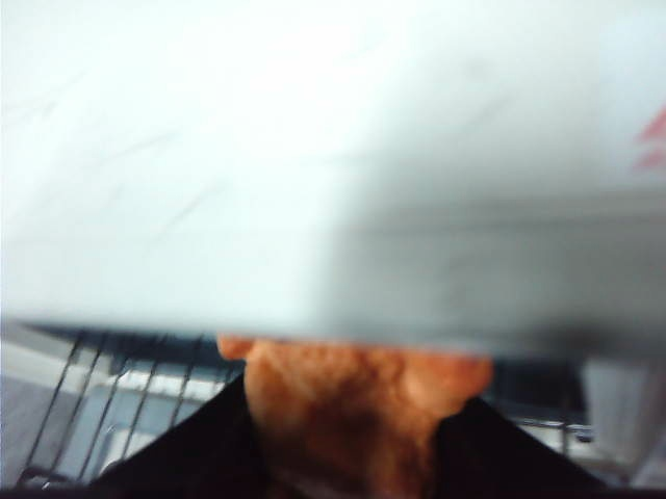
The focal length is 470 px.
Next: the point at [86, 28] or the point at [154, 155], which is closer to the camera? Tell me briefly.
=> The point at [154, 155] is in front.
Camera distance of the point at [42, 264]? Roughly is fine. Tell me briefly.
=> That's 0.08 meters.
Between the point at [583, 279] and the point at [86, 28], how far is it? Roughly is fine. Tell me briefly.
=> It comes to 0.13 meters.
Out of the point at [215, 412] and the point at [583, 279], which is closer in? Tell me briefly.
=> The nearer one is the point at [583, 279].
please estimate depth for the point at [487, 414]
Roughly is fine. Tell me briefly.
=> Roughly 0.09 meters.
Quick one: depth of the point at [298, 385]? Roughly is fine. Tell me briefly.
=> Somewhere near 0.08 meters.
